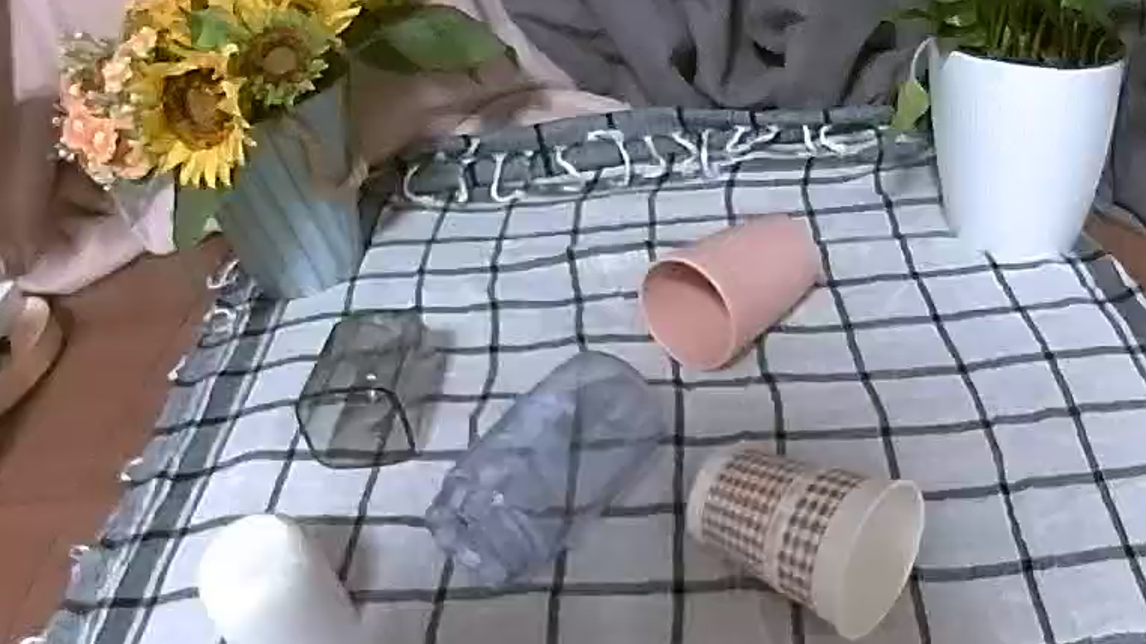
If you rotated this photo by 180 degrees, would the patterned paper cup at (829, 537) be the lower of the two, compared with the pink cup at (712, 294)? -> No.
Does the patterned paper cup at (829, 537) fall short of being as close to the camera as the pink cup at (712, 294)? -> No.
